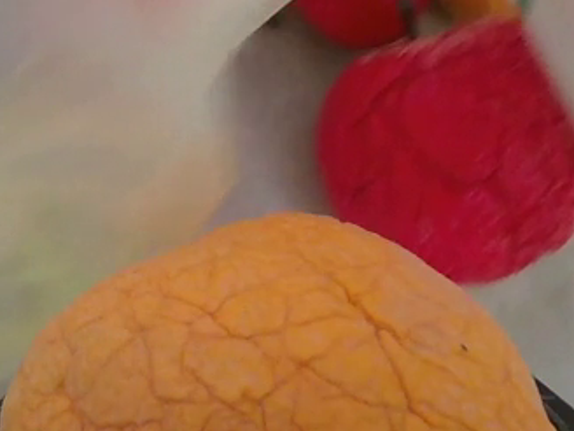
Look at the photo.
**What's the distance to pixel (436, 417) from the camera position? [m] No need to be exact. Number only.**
0.07

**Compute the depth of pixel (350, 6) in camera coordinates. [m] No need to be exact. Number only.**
0.18

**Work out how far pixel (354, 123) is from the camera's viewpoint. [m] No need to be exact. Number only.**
0.16

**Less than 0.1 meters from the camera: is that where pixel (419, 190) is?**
nope

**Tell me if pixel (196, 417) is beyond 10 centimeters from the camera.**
nope

